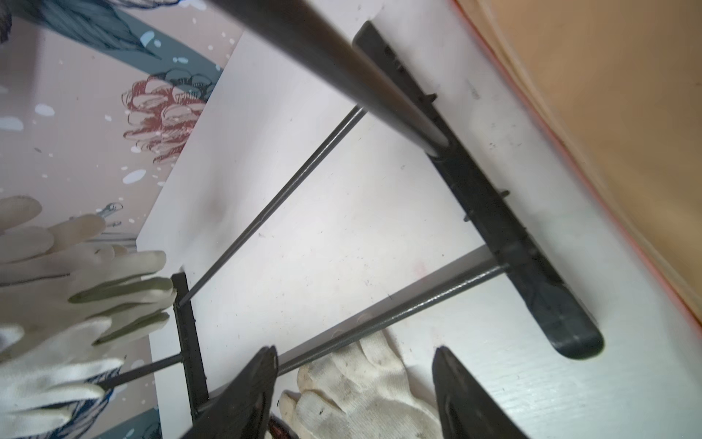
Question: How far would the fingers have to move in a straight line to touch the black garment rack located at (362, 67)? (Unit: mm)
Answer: approximately 105 millimetres

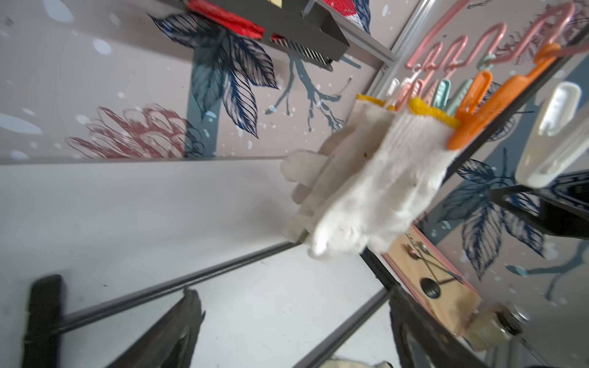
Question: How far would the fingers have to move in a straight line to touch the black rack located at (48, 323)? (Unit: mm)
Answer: approximately 318 millimetres

